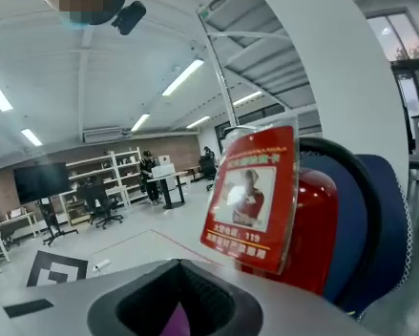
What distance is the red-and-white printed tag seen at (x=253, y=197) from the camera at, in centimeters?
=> 12.4 cm.
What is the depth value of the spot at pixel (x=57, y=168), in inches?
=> 86.9 in.
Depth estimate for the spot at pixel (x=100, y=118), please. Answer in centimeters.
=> 342.6 cm.
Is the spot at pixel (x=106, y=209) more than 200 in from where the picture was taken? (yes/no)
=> No.
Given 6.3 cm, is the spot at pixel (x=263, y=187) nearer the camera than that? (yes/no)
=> No.
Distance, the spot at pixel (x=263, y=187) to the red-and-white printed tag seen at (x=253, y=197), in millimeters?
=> 13 mm.
